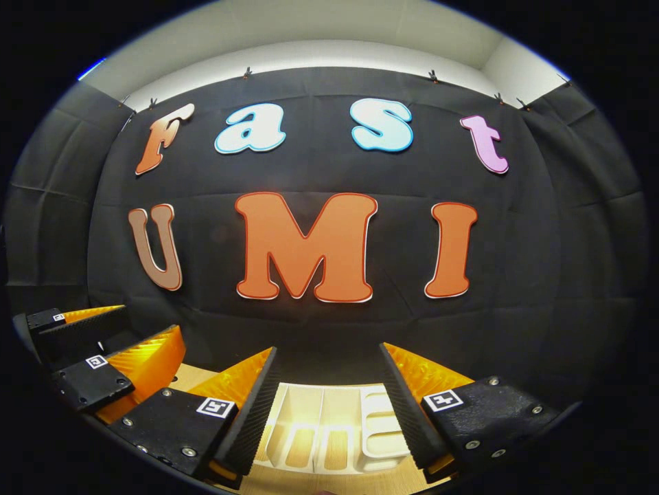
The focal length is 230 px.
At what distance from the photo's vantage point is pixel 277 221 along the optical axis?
507mm

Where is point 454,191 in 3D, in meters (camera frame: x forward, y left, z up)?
(0.500, -0.332, 0.170)

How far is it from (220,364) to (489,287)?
2.980 ft

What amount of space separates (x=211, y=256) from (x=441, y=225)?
604 millimetres

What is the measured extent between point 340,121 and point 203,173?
1.370ft

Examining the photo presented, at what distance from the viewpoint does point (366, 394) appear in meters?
0.36

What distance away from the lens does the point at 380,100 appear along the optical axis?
50.5 centimetres

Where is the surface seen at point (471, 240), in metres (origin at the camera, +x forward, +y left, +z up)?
(0.508, -0.386, 0.023)

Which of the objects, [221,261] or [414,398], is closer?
[414,398]

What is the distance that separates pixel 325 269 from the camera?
0.51 m

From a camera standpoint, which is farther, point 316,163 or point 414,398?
point 316,163

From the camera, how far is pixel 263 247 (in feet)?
1.68

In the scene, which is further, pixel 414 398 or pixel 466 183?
pixel 466 183

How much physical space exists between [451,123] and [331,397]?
0.90 metres

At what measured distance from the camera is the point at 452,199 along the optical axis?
1.645 feet

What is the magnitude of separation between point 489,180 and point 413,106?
335 mm

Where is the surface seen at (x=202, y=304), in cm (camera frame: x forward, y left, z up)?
(55.2, 37.3, -19.1)

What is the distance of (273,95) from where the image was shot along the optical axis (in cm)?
51.5

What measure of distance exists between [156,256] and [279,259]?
41.8 centimetres

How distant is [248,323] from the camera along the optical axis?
55.2 cm

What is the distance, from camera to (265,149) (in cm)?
51.4
